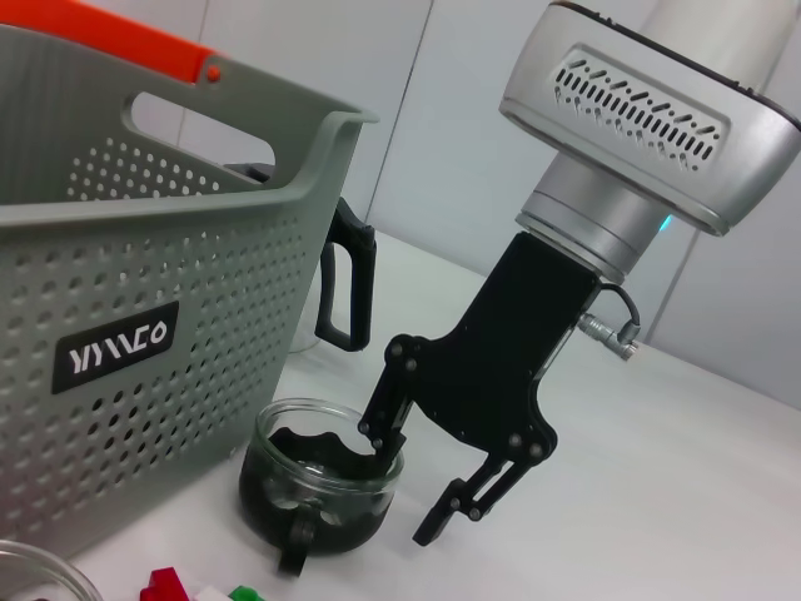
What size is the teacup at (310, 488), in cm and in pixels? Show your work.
Physical size ~ 7.2 cm
Edge pixels: (243, 467), (385, 511)
Apparent size = sqrt((385 - 243)**2 + (511 - 467)**2) = 149 px
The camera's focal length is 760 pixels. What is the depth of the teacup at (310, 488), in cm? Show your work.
Depth = focal length * physical size / apparent size = 760 * 7.2 / 149 = 36.7 cm
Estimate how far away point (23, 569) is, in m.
0.25
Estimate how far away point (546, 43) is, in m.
0.29
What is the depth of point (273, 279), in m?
0.36
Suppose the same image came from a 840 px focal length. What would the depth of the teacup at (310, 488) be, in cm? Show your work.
Depth = focal length * physical size / apparent size = 840 * 7.2 / 149 = 40.6 cm
